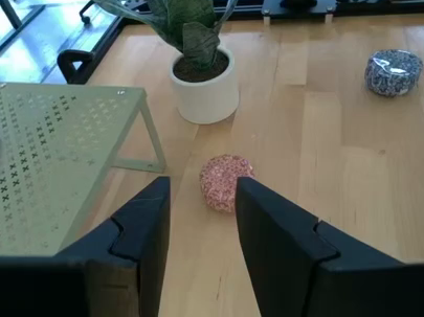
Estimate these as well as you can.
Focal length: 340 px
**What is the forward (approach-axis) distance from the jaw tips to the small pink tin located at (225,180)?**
Roughly 23.9 cm

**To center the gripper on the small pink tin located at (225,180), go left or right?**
Right

